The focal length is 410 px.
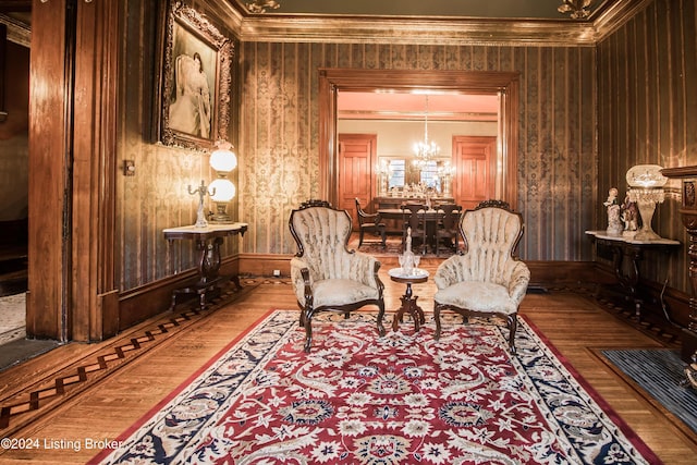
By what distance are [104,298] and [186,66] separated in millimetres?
2520

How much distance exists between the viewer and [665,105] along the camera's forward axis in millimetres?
4285

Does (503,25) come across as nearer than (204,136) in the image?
No

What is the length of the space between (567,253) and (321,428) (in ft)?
16.7

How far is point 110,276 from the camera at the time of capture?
3375 millimetres

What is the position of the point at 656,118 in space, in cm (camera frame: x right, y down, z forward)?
(333, -124, 445)

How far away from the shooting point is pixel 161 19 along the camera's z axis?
3.91 metres

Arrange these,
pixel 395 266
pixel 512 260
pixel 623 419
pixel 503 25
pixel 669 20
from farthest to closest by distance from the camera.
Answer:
pixel 395 266, pixel 503 25, pixel 669 20, pixel 512 260, pixel 623 419

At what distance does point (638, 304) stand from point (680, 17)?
286 centimetres

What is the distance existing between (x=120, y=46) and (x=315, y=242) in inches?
92.0

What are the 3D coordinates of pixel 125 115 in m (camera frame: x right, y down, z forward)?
(-1.95, -1.02, 3.60)

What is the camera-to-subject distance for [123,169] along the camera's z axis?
3.57 m

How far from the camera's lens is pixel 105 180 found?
10.8 ft

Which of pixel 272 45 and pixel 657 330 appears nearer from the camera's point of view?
pixel 657 330

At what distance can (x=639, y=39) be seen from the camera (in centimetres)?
477

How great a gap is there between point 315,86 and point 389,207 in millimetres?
6319

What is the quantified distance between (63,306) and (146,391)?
1367 millimetres

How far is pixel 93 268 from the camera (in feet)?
10.7

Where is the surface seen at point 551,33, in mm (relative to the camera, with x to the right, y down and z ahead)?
(2842, -2789, 5754)

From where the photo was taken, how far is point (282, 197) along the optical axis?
6004 mm

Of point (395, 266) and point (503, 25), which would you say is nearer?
point (503, 25)

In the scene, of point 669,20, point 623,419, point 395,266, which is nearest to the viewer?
point 623,419

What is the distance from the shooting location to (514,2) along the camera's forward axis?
5.37 metres
